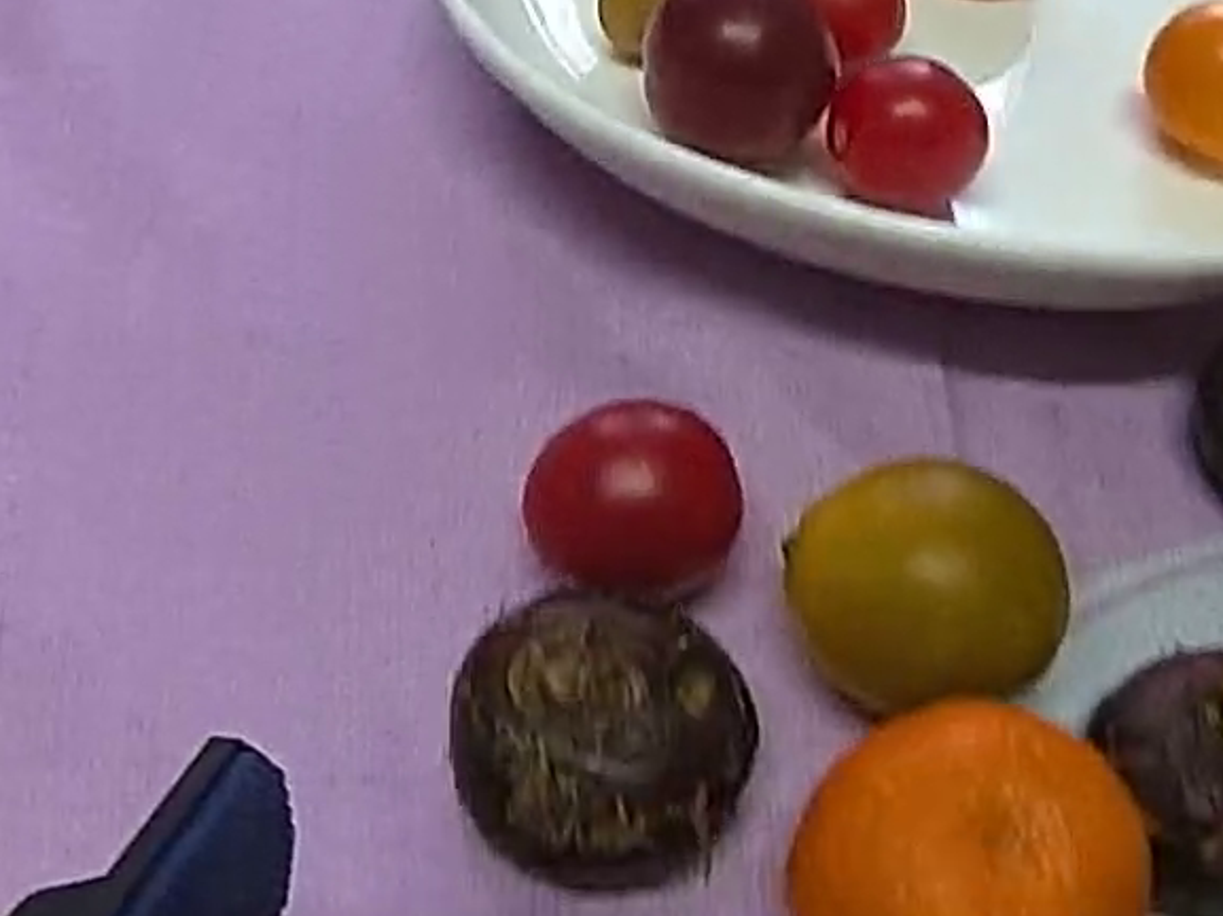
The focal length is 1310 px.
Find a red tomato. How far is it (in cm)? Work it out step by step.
Location: (634, 497)
Edge pixels: (522, 498), (742, 498)
Span in pixels = 742 - 522 = 220 px
True span ≈ 3.3 cm
Depth = focal length · true span / span in pixels = 1310 · 3.3 / 220 = 19.6 cm
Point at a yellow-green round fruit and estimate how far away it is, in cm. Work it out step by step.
Location: (927, 584)
Edge pixels: (787, 606), (1065, 561)
Span in pixels = √((1065 - 787)² + (606 - 561)²) = 282 px
True span ≈ 4.0 cm
Depth = focal length · true span / span in pixels = 1310 · 4.0 / 282 = 18.6 cm
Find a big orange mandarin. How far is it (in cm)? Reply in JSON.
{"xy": [973, 876], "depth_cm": 14.2}
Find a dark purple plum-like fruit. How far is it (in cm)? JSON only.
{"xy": [738, 60], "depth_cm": 23.8}
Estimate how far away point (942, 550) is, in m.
0.18
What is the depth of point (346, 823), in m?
0.17
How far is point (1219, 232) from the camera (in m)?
0.27
